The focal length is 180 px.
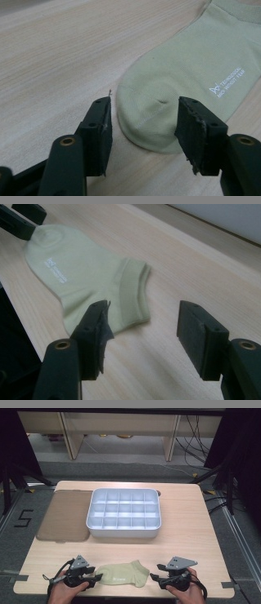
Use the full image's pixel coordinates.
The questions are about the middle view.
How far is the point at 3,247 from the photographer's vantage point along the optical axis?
0.784 ft

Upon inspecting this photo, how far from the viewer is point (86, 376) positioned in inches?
2.80

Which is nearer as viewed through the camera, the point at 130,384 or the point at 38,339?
the point at 130,384

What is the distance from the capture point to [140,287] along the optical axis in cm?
18.1

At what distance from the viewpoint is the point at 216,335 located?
2.81 inches

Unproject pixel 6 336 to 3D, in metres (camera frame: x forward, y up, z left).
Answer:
(0.274, -0.055, 0.195)

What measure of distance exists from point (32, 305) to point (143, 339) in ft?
0.39

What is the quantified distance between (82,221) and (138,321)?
180 millimetres

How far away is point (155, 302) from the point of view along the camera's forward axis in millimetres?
171

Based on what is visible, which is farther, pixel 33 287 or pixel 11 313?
pixel 11 313

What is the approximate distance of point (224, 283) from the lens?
17.5 centimetres

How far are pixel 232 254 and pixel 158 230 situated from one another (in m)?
0.09

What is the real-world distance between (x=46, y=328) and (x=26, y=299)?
0.05 meters

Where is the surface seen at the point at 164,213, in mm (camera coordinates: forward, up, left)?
(248, 124, -47)

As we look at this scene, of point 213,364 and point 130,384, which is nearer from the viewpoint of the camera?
point 213,364

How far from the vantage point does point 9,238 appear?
0.813 feet

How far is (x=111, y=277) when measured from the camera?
192 millimetres
